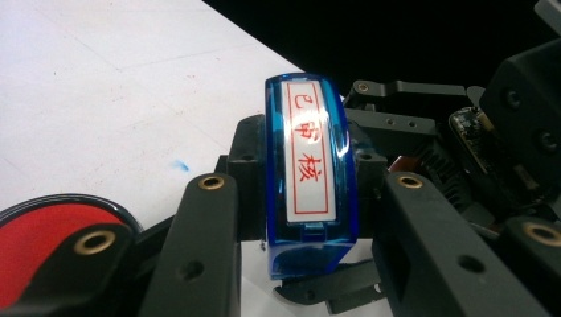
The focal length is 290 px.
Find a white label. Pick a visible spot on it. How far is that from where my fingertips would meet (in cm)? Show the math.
Where the fingertips would meet: pixel (293, 146), depth: about 10.8 cm
White label: pixel (308, 164), depth: about 7.9 cm
Forward = object depth - fingertip depth = 7.9 - 10.8 = -2.9 cm
Right of the fingertips: about 0.3 cm
Down from the fingertips: about 0.6 cm
Straight-line distance = sqrt(forward^2 + right^2 + down^2) = sqrt((-2.9)^2 + 0.3^2 + 0.6^2) = 3.0 cm
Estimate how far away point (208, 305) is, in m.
0.044
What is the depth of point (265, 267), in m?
0.182
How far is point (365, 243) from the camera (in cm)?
24.0
